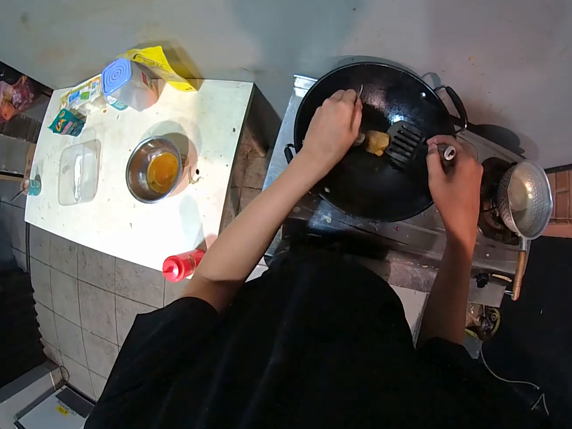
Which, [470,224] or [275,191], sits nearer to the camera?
[470,224]

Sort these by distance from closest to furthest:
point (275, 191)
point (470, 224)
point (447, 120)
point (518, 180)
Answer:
point (470, 224) → point (275, 191) → point (447, 120) → point (518, 180)

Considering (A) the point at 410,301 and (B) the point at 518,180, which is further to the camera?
(A) the point at 410,301

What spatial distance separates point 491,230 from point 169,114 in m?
0.970

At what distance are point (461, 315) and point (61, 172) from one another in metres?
1.250

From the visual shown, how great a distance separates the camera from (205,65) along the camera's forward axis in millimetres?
657

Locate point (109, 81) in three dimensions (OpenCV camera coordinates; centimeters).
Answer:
(-49.5, -37.0, 56.3)

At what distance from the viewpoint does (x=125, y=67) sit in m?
0.561

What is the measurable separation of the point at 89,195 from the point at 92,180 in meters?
0.054

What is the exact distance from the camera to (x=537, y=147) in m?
0.541

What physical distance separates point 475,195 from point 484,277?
456 millimetres

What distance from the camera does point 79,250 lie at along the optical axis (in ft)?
5.112

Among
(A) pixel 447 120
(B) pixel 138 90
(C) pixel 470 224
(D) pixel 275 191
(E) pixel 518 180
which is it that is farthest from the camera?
(B) pixel 138 90

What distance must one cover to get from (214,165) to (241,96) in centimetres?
21.4

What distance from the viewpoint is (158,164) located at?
745 millimetres

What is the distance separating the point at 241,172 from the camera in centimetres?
154.5

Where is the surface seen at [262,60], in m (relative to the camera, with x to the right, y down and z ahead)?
(-0.065, -0.385, 0.598)

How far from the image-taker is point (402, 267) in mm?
671

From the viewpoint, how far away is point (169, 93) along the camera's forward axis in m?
0.749

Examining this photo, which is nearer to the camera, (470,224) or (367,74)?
(470,224)

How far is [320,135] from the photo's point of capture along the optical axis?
359 mm

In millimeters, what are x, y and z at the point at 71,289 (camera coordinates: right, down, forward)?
(-1669, 544, 1529)

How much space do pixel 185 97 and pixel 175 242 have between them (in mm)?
444
